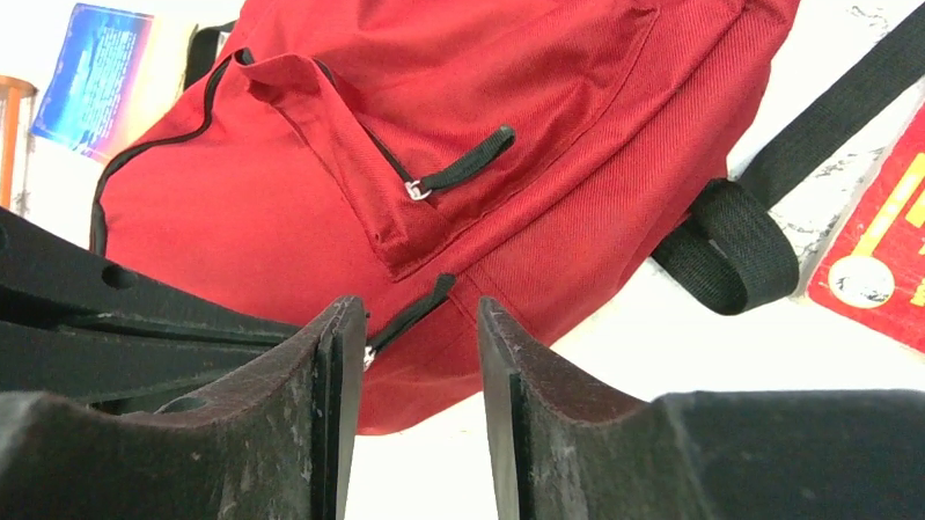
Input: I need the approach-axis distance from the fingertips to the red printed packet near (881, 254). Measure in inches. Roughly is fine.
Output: roughly 2 inches
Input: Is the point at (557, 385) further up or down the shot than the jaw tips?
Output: down
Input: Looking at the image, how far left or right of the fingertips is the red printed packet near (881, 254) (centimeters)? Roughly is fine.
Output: right: 20 centimeters
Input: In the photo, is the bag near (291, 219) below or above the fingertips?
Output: above
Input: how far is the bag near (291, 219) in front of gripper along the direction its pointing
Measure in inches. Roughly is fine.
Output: roughly 5 inches
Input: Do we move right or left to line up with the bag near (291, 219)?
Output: left
